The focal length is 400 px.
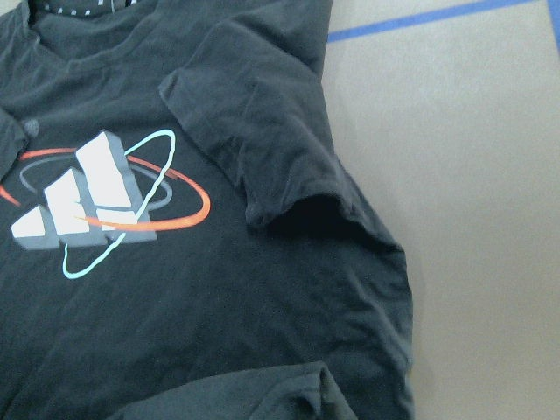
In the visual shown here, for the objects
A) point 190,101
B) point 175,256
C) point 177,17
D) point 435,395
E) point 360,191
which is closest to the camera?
point 435,395

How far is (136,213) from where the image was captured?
1.210ft

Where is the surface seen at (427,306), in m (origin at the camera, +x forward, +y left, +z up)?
(0.295, -0.107, -0.072)

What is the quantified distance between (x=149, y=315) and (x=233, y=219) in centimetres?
10.9

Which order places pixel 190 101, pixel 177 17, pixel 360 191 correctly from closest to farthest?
pixel 360 191, pixel 190 101, pixel 177 17

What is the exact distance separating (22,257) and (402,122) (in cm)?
36.7

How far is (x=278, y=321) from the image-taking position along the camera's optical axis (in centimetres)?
31.8

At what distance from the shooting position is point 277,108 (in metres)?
0.341

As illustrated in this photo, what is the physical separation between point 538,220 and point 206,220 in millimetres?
257

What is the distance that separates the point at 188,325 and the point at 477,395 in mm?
221

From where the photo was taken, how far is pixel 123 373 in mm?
339

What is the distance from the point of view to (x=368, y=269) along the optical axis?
1.008ft

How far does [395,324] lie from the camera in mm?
291

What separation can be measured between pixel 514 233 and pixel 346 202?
0.121 meters

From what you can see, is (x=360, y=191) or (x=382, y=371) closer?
(x=382, y=371)

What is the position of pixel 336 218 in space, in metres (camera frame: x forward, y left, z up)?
(0.324, -0.044, -0.008)

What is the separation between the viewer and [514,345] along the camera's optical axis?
10.89 inches

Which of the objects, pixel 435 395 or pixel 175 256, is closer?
pixel 435 395

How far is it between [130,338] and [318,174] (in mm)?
211

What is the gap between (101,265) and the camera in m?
0.363

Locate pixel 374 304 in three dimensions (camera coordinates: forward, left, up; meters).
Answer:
(0.299, -0.069, -0.071)

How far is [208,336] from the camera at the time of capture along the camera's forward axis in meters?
0.329
